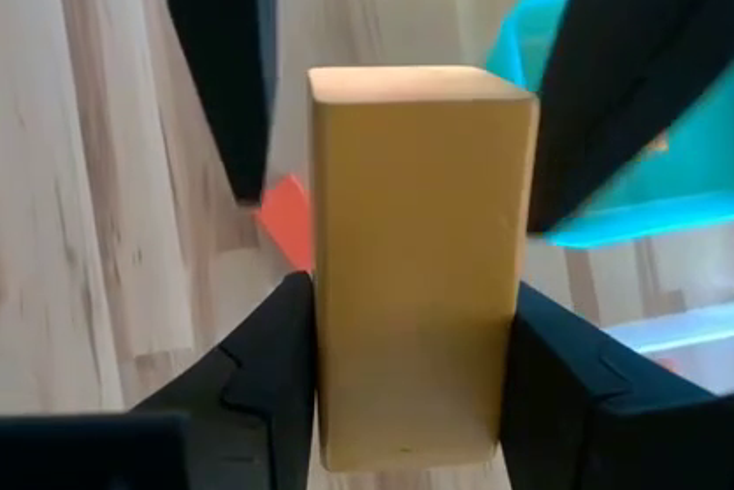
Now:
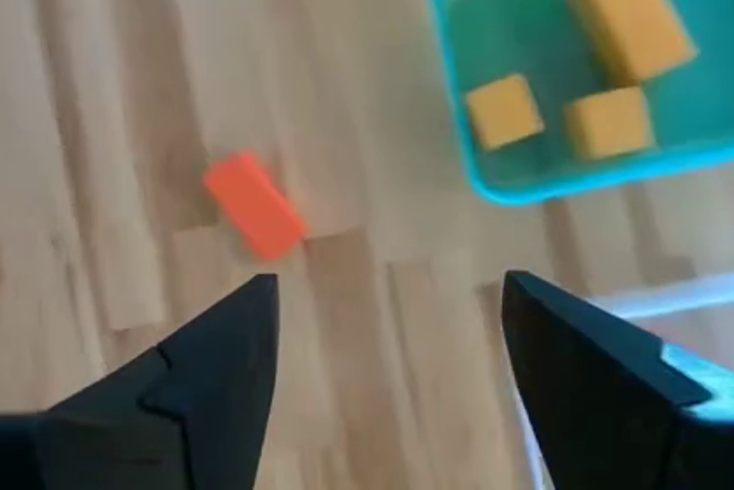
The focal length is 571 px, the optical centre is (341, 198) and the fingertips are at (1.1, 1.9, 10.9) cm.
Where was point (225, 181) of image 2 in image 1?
[269, 202]
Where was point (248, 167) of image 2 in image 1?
[295, 187]
